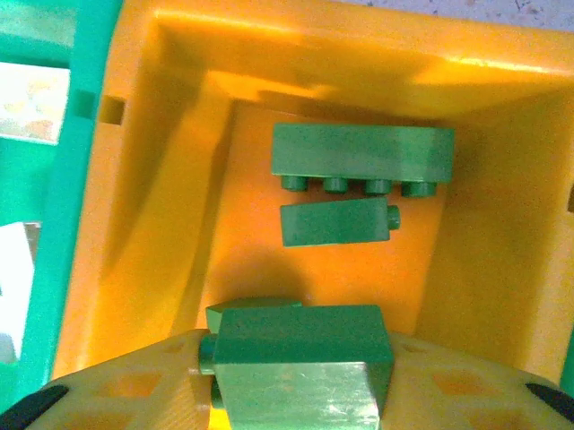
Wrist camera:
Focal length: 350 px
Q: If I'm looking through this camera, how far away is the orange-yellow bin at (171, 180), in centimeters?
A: The orange-yellow bin at (171, 180) sits about 11.9 centimeters away.
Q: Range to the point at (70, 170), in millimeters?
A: It's about 94 millimeters away.
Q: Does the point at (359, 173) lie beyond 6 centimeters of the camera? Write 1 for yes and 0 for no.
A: 1
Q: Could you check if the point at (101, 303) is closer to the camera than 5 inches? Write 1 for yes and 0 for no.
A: 1
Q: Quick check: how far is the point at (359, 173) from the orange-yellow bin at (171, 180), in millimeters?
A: 65 millimeters
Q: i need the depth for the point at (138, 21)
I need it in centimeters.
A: About 9.0 centimeters.
